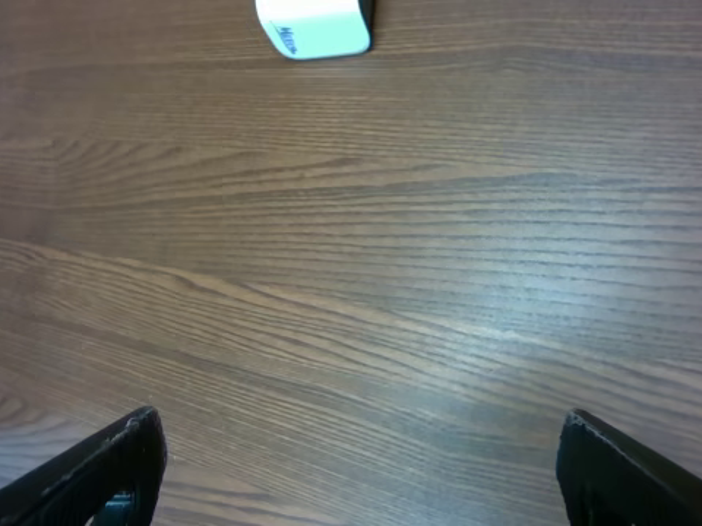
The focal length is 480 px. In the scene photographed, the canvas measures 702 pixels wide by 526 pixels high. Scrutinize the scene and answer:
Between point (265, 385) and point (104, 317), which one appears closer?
point (265, 385)

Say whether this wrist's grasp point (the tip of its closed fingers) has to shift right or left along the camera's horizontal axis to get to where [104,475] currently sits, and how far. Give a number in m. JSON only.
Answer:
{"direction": "left", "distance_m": 0.040}

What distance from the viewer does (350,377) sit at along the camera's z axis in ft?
1.232

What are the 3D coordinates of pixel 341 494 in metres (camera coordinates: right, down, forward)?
(-0.007, 0.178, 0.364)

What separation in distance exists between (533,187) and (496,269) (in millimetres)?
67

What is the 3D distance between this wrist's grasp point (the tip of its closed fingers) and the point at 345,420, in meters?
0.290

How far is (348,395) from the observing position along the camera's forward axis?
0.374 m

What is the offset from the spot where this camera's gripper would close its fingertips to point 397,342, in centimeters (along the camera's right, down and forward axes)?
(3.4, 2.7, 27.2)

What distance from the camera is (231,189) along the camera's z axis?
0.443 m

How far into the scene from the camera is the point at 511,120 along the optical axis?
0.362 metres

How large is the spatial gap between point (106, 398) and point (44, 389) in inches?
3.29

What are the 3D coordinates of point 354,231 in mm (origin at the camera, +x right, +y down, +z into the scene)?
(3, -26, 394)

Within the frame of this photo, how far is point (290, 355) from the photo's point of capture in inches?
15.62

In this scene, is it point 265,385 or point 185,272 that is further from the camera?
point 185,272

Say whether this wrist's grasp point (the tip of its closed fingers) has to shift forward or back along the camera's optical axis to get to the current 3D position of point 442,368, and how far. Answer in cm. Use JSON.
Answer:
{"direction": "forward", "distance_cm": 25.7}

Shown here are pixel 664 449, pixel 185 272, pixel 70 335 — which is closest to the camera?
pixel 664 449

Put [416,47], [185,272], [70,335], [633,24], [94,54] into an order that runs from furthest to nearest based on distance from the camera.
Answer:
[94,54], [70,335], [185,272], [416,47], [633,24]

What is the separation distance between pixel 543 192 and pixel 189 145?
1.088 ft

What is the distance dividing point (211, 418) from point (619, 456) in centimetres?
39.2

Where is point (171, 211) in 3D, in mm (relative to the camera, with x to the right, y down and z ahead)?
(-174, -51, 464)

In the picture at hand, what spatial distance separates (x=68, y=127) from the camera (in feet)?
1.757

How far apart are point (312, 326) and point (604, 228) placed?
9.17 inches

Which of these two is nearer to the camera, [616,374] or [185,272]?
[616,374]

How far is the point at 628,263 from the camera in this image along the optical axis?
320 mm

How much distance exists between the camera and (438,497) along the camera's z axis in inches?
13.34

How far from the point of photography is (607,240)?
32.6cm

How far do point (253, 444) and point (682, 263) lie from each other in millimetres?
347
